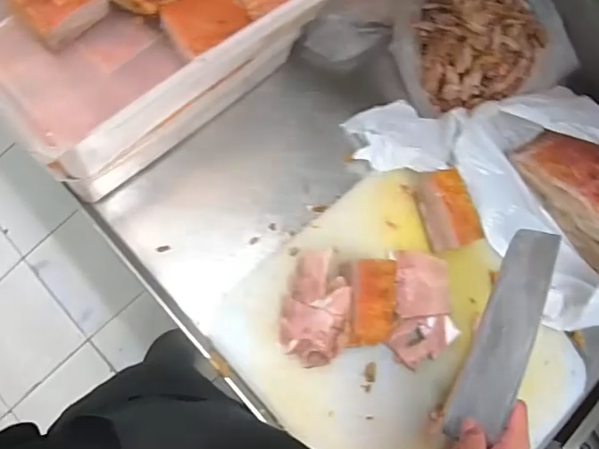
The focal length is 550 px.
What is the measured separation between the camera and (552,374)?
2.049ft

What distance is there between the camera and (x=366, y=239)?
0.635 metres

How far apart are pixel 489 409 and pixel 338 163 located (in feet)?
1.223

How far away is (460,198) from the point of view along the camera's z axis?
23.21 inches

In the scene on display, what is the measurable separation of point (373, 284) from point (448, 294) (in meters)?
0.111

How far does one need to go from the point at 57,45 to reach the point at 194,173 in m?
0.228

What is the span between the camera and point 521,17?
2.126 feet

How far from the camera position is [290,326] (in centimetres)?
57.6

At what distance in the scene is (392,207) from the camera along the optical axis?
0.649 meters

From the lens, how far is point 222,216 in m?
0.644

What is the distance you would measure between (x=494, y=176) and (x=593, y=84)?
10.52 inches

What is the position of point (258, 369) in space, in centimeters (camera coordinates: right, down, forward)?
(-4.2, 15.4, 57.1)

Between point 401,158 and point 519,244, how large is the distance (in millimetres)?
206

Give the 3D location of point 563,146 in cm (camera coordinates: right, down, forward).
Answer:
(34.4, -11.2, 65.2)

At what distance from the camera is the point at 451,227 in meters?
0.587

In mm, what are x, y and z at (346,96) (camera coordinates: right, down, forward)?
(68, -177, 742)

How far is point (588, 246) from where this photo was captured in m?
0.674

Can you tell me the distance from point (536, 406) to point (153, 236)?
509mm
